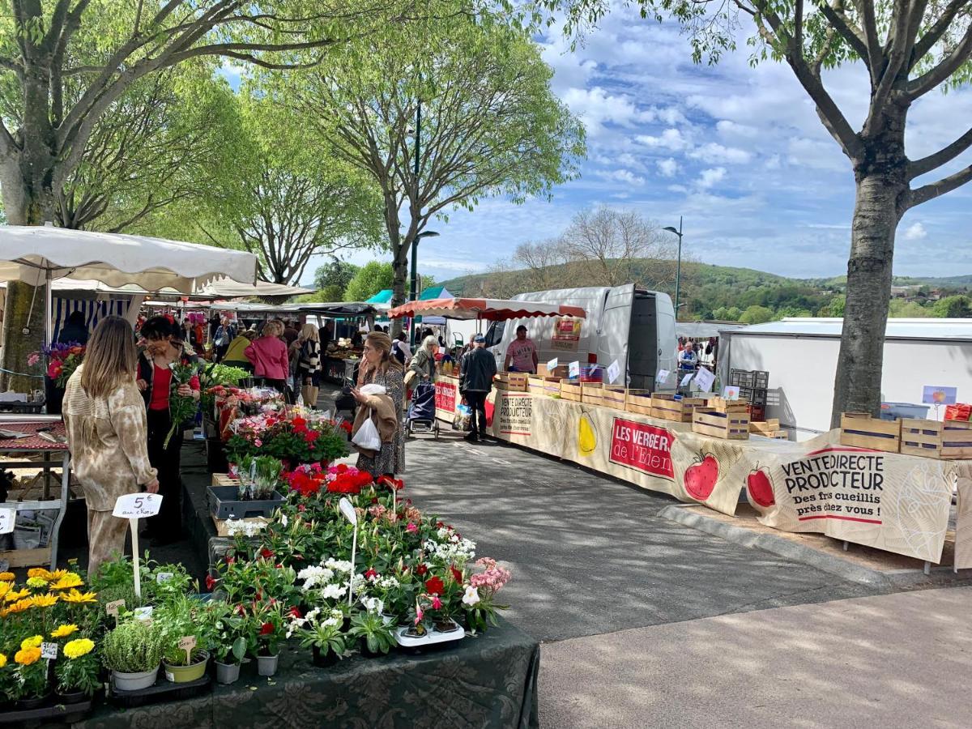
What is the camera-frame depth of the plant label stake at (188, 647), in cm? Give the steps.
Edges: (195, 636), (186, 665)
True size parallel to the image plane ~ 9.9 cm
Size in the image = sqrt((195 - 186)**2 + (665 - 636)**2) = 30 px
Focal length ~ 700 px
Distance = focal length * true size / size in the image = 700 * 9.9 / 30 = 231.0 cm
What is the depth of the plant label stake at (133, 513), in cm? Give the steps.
Edges: (158, 493), (135, 596)
True size parallel to the image plane ~ 39.7 cm
Size in the image = sqrt((158 - 135)**2 + (596 - 493)**2) = 106 px
Distance = focal length * true size / size in the image = 700 * 39.7 / 106 = 262.2 cm
